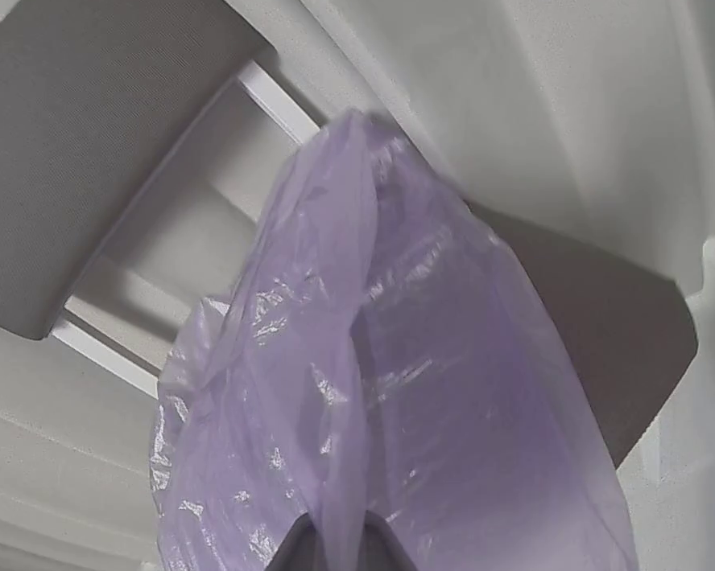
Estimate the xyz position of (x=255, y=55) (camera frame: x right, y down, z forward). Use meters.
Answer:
(-0.097, -0.227, 0.372)

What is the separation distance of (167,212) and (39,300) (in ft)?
0.559

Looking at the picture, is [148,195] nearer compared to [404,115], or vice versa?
[404,115]

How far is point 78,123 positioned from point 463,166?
336mm

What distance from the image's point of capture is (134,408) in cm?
54.5

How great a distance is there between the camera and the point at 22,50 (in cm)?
27.1

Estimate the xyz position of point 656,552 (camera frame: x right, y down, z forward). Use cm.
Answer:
(39.6, 34.3, 41.6)

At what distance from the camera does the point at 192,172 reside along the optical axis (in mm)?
452

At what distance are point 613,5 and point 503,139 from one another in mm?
151

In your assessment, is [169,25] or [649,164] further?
[649,164]

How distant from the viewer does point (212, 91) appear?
35.8cm

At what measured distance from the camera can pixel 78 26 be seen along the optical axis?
285 mm

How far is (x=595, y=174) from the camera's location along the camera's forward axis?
1.423 ft

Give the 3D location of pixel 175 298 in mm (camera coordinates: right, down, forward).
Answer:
(-224, 15, 488)

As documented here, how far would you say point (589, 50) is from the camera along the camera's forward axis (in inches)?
12.64

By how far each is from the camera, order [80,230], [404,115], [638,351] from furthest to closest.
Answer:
[80,230] → [404,115] → [638,351]

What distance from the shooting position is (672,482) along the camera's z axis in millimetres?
455

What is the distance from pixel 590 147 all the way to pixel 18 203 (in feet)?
1.878

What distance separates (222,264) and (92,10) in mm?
318

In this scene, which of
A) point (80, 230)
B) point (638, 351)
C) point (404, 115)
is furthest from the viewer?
point (80, 230)

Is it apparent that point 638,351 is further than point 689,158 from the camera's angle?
No

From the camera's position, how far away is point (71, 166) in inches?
12.64

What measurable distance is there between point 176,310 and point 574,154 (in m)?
0.506
